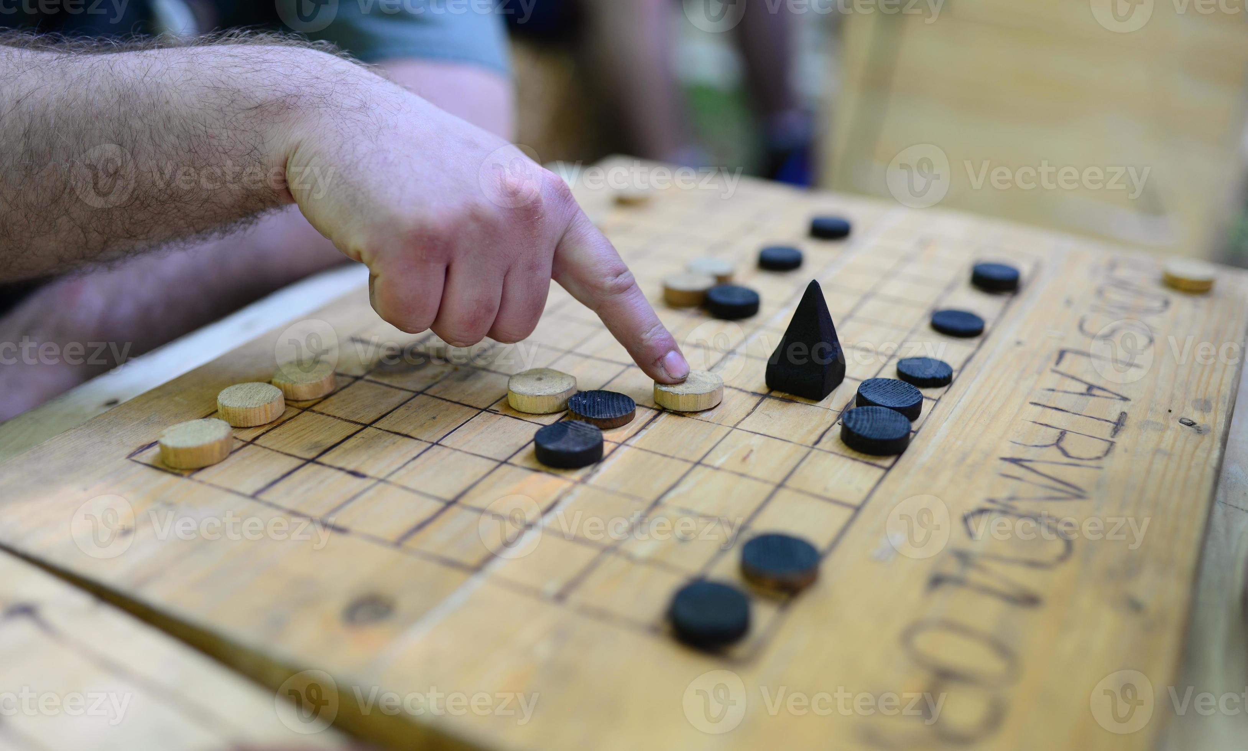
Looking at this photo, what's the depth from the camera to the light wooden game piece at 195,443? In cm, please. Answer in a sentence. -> Relative to the camera, the light wooden game piece at 195,443 sits at a depth of 47.4 cm.
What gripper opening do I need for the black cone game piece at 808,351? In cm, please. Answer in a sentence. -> The width across the black cone game piece at 808,351 works out to 2.8 cm.
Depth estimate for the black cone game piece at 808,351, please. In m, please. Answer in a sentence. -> The estimated depth of the black cone game piece at 808,351 from the camera is 0.523 m.
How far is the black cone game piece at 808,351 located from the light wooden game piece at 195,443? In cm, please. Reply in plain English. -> Straight-line distance, the black cone game piece at 808,351 to the light wooden game piece at 195,443: 24.1 cm.
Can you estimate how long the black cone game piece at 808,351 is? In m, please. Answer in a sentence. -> Measured along its longest side, the black cone game piece at 808,351 is about 0.047 m.
